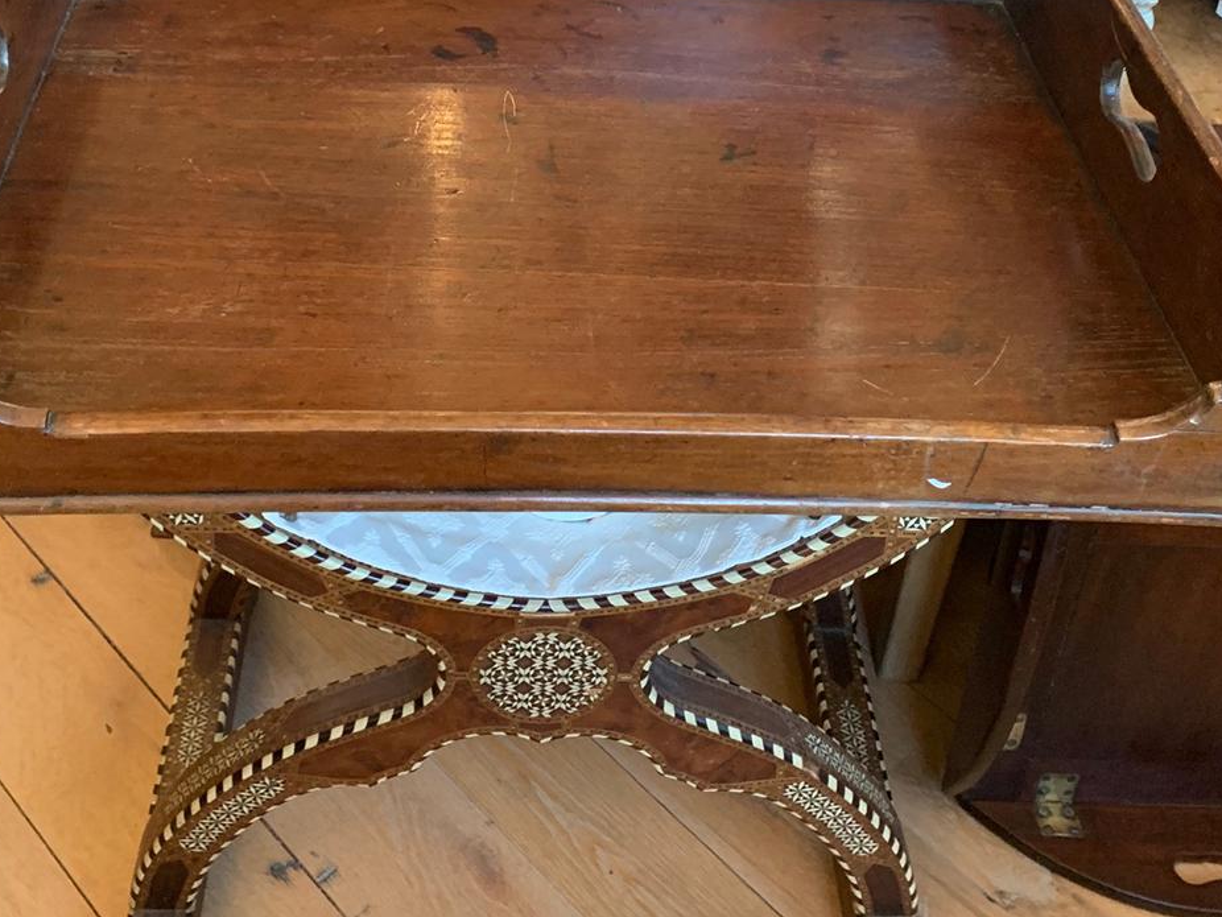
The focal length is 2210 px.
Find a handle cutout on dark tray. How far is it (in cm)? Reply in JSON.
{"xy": [1130, 119], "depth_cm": 120.4}
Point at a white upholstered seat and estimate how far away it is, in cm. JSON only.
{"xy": [550, 548], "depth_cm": 132.3}
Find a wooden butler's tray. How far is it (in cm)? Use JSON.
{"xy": [560, 203], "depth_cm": 119.7}
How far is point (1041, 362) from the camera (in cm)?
110.5
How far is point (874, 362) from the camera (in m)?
1.102
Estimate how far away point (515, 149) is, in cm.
123.2
